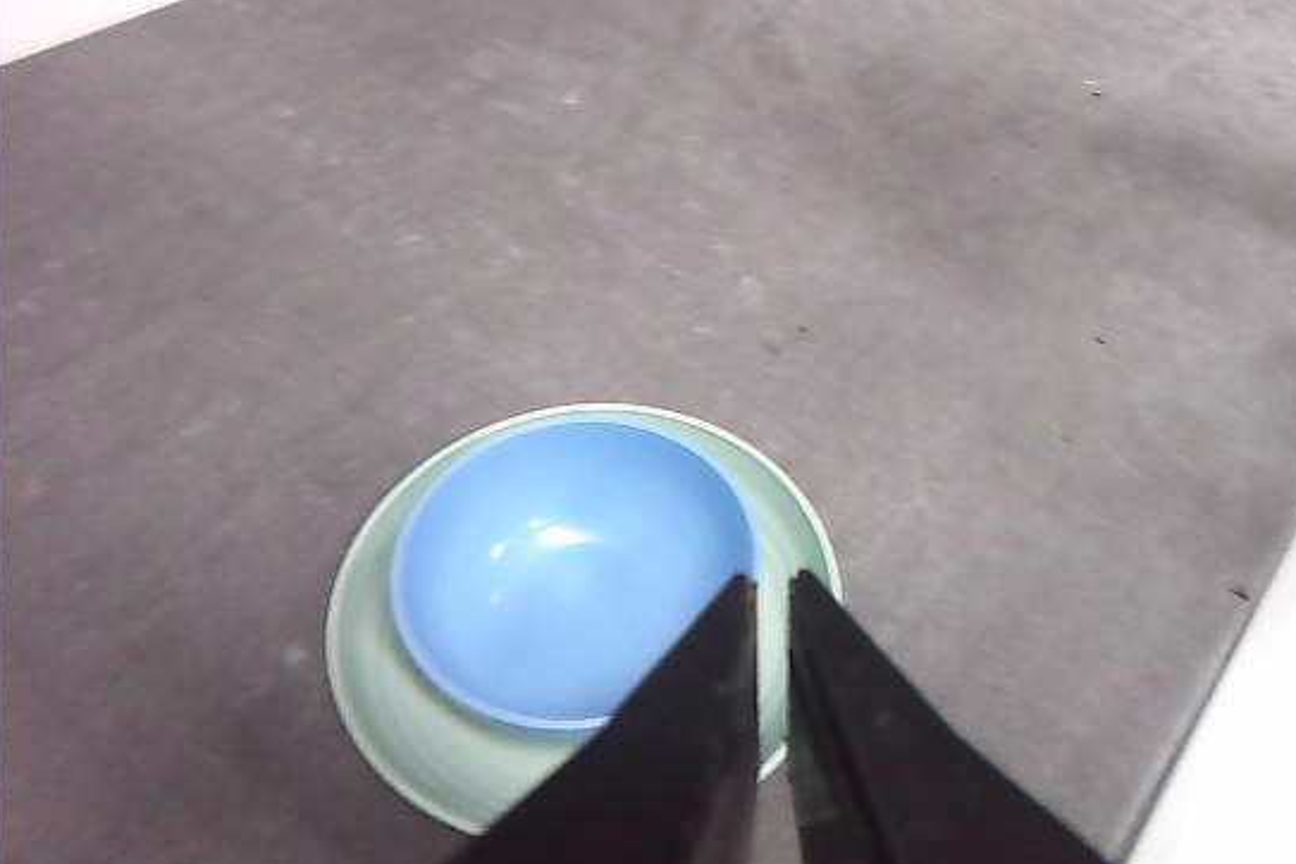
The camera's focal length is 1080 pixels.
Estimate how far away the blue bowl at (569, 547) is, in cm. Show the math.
Physical size ~ 13.3 cm
Edges: (435, 683), (681, 444)
Apparent size = sqrt((681 - 435)**2 + (683 - 444)**2) = 343 px
Distance from the camera = focal length * physical size / apparent size = 1080 * 13.3 / 343 = 41.9 cm
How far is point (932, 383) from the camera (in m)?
0.57
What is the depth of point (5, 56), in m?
0.69
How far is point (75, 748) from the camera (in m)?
0.40
